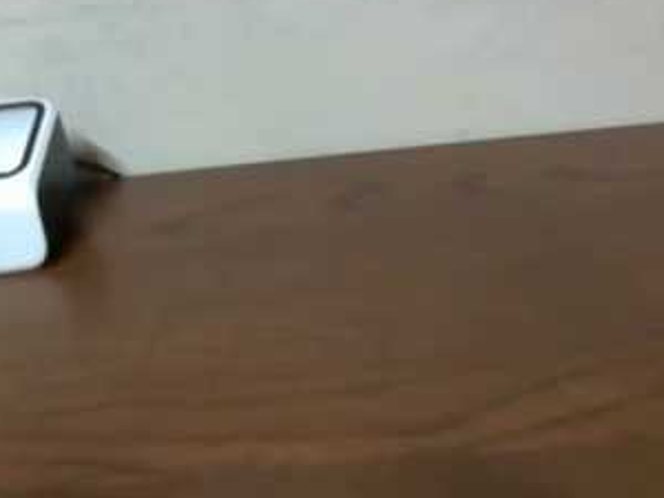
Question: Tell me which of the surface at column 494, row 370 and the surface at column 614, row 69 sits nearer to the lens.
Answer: the surface at column 494, row 370

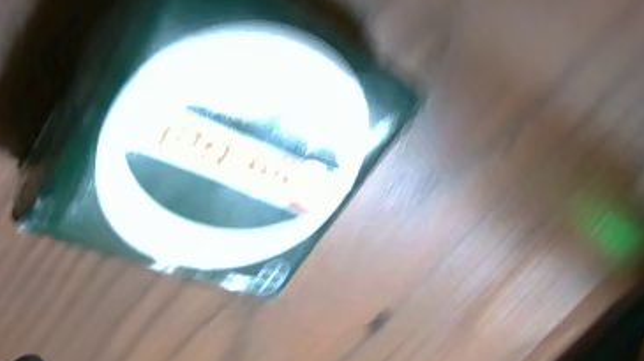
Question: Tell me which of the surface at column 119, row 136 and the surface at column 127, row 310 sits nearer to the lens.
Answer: the surface at column 119, row 136

